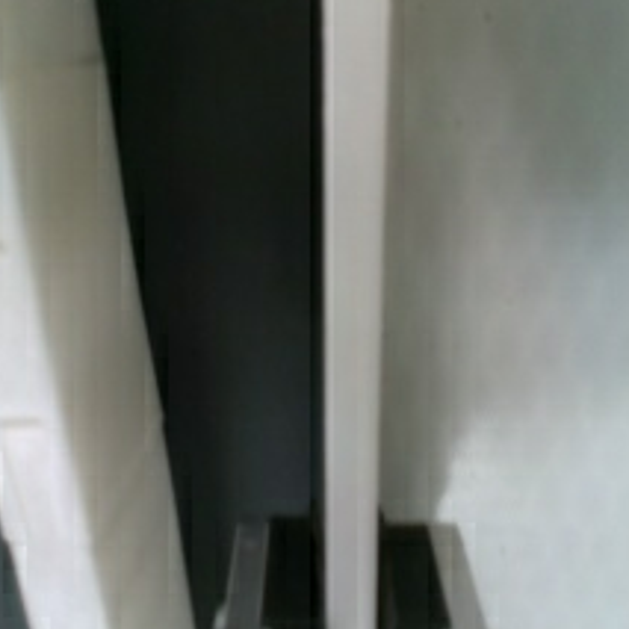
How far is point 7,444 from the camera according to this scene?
7.0 centimetres

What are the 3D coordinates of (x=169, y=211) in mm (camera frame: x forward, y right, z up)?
(111, -35, 14)

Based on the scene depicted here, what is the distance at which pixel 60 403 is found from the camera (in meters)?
0.068

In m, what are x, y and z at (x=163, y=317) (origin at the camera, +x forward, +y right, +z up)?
(0.118, -0.038, 0.000)

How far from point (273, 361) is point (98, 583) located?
0.046m

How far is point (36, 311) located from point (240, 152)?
0.050 meters

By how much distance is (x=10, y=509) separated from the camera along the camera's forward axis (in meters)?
0.073

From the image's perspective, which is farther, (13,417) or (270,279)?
(270,279)

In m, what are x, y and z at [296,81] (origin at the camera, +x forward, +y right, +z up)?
(0.099, -0.004, 0.028)

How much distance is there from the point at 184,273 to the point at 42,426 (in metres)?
0.048

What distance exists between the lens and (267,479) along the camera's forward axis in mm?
122

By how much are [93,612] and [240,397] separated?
0.042 meters

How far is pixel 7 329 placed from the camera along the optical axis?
0.214ft

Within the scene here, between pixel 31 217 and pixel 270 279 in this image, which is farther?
pixel 270 279

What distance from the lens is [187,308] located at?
11.6 cm

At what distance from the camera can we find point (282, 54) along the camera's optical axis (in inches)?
3.88

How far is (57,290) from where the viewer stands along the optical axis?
0.221 ft

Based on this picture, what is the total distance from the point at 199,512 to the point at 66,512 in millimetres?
53

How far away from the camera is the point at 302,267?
10.8cm

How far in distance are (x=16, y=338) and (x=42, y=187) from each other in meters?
0.012
